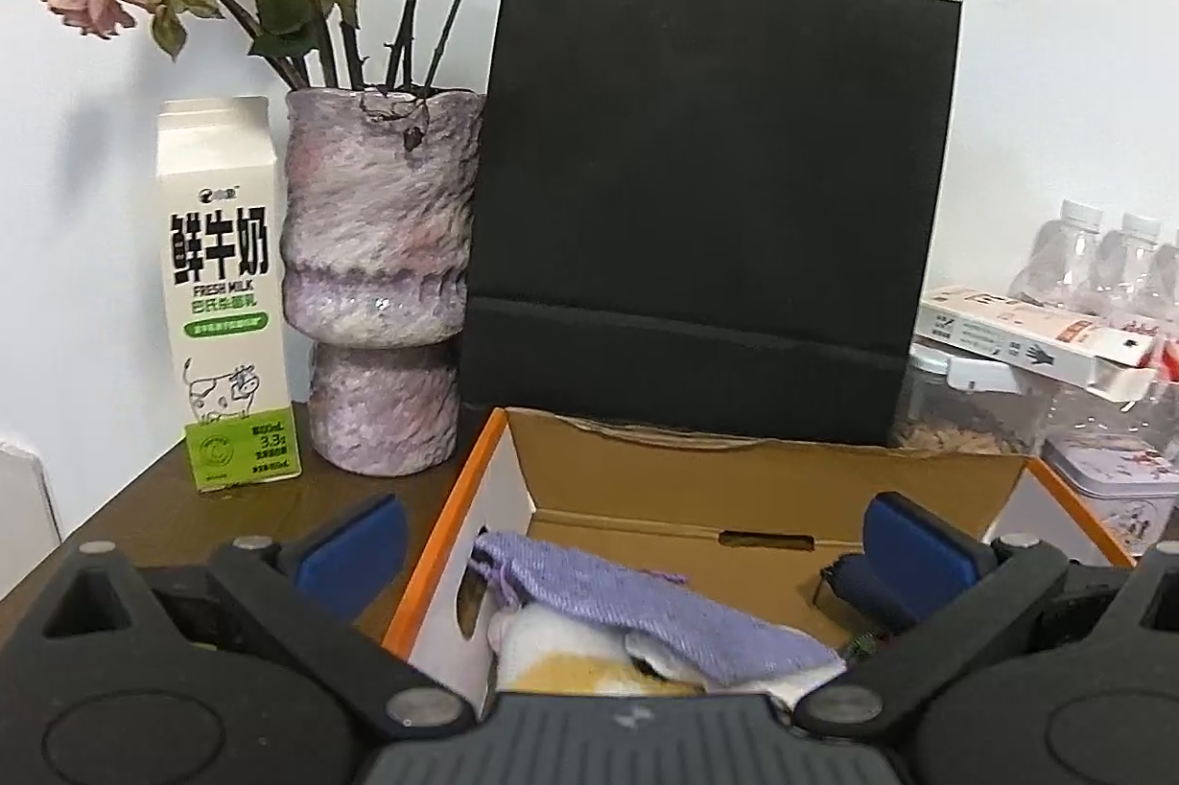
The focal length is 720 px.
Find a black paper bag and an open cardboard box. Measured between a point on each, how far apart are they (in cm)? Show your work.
Black paper bag: pixel (708, 183), depth ≈ 37.7 cm
Open cardboard box: pixel (737, 461), depth ≈ 40.0 cm
Offset in the image plane ≈ 15.5 cm
Depth offset = 40.0 - 37.7 = 2.3 cm
Distance = sqrt(offset in the image plane^2 + depth offset^2) = sqrt(15.5^2 + 2.3^2) = 15.7 cm
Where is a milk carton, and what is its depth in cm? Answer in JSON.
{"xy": [224, 298], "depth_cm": 36.0}
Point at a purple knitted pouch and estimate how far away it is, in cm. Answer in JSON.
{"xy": [641, 610], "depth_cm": 27.0}
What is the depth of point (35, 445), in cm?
59.0
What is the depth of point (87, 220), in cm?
51.3
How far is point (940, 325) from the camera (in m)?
0.416
